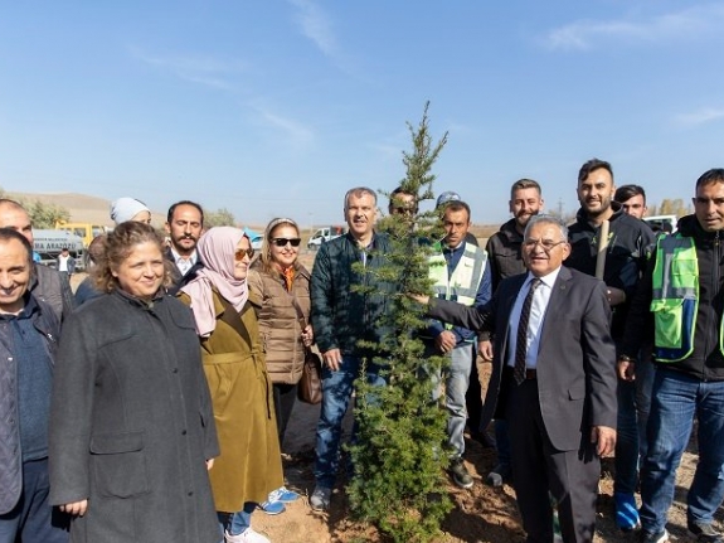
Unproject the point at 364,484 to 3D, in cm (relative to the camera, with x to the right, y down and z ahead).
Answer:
(2, 149, 357)

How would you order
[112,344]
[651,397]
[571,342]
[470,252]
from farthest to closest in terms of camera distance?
[470,252]
[651,397]
[571,342]
[112,344]

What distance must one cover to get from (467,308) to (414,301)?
0.44 metres

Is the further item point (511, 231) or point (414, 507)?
point (511, 231)

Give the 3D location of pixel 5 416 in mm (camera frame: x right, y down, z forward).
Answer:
(-1665, 678, 2437)

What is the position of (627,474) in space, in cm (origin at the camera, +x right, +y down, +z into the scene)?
(206, 157, 391)

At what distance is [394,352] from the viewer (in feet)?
11.5

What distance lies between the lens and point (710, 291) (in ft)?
10.8

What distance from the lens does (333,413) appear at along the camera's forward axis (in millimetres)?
4292

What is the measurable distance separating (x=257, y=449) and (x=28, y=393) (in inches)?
55.5

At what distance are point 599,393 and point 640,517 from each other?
1.56 m

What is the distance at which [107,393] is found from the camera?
2445 mm

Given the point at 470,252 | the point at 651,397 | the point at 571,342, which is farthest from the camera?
the point at 470,252

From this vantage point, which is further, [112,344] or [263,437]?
[263,437]

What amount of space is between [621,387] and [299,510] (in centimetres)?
281

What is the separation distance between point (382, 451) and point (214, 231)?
1.84 m

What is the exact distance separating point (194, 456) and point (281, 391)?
1.65 m

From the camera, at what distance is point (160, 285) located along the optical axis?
106 inches

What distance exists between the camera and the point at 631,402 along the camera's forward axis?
393 cm

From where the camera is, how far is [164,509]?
8.35ft

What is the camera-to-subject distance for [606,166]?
4.03 metres

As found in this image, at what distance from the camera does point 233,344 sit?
3.35 m

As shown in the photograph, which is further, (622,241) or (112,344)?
(622,241)
